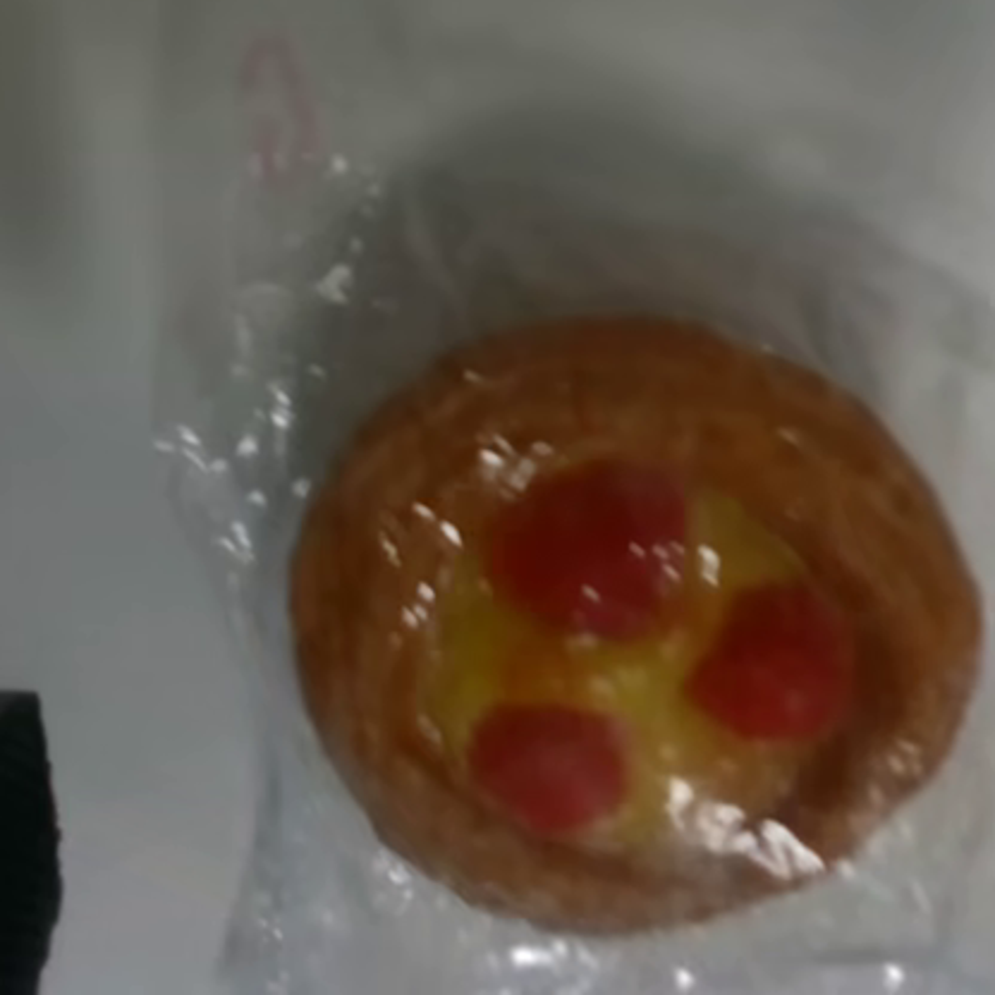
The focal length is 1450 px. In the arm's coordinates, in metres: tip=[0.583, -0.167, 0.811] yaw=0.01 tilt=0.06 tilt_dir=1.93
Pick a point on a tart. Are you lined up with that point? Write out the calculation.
Tart: pixel (632, 623)
Spot straight below the gripper: (559, 644)
Offset right in the picture ≈ 0.007 m
Offset up in the picture ≈ 0.003 m
Picture right, in the arm's axes = (cos(yaw), sin(yaw)) = (cos(0.01), sin(0.01)) = (1.000, 0.010)
Picture up, in the arm's axes = (-sin(yaw), cos(yaw)) = (-0.010, 1.000)
Move = offset right × picture right + offset up × picture up = 0.007 × (1.000, 0.010) + 0.003 × (-0.010, 1.000) = (0.007, 0.003) m
New position = tip + move = (0.583, -0.167) + (0.007, 0.003) = (0.590, -0.164) m
Length of the move = √(0.007² + 0.003²) = 0.008 m
Lined up (within 0.02 m)? 0.008 < 0.02, so yes
